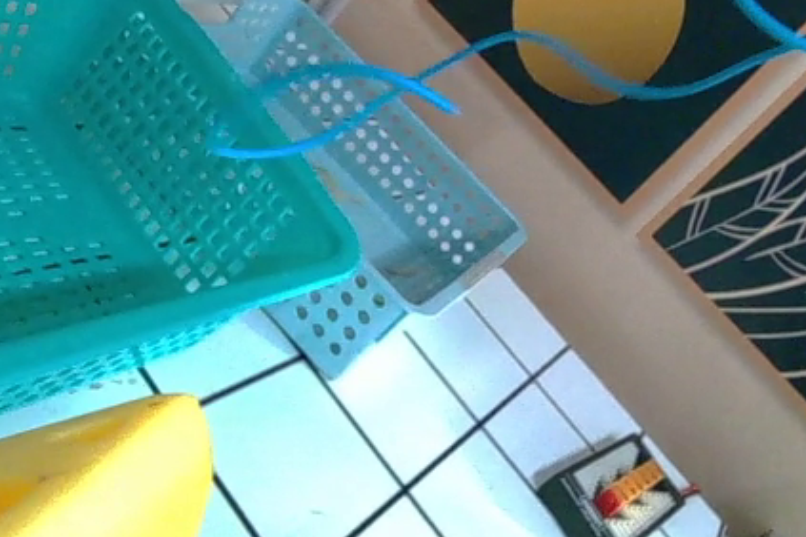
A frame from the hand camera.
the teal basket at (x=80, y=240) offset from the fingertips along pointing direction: 27.4 centimeters
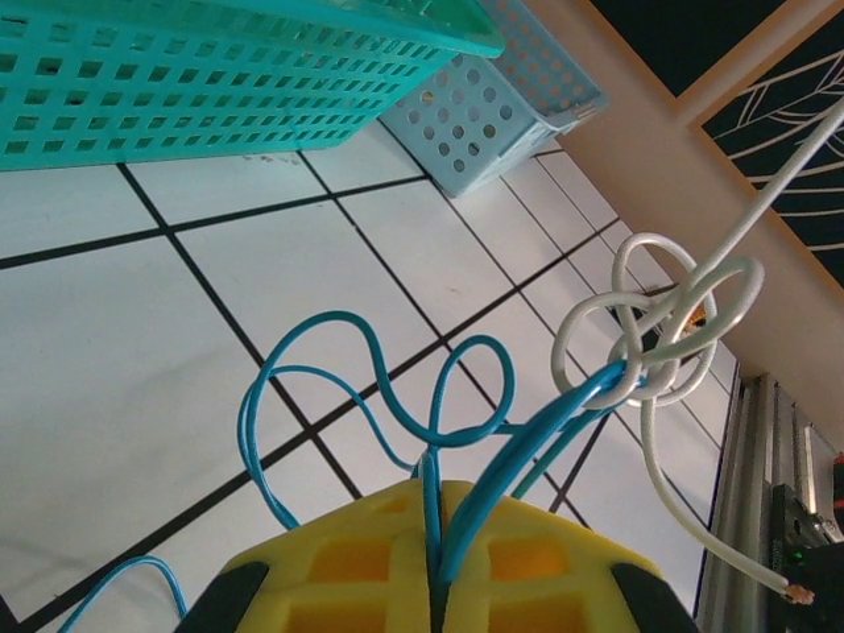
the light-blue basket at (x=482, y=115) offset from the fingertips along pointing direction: 27.9 centimeters
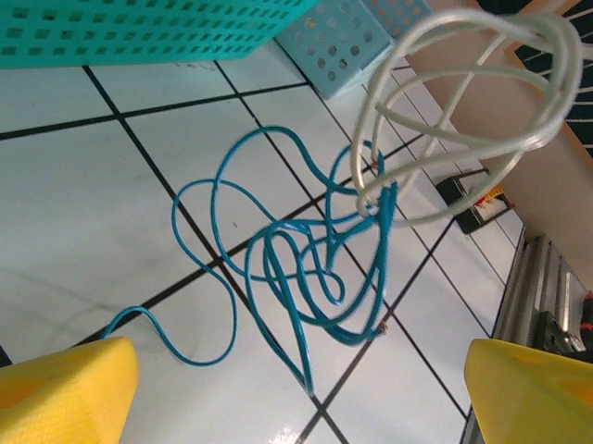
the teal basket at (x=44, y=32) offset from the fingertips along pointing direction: 11.1 centimeters
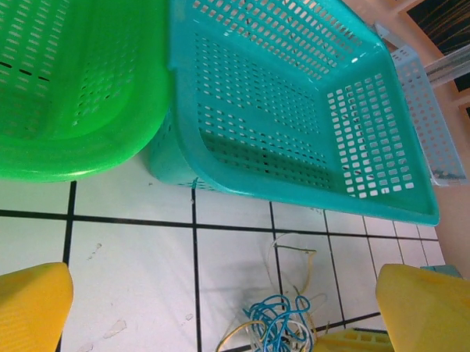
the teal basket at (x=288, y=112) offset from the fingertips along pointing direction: 32.9 centimeters
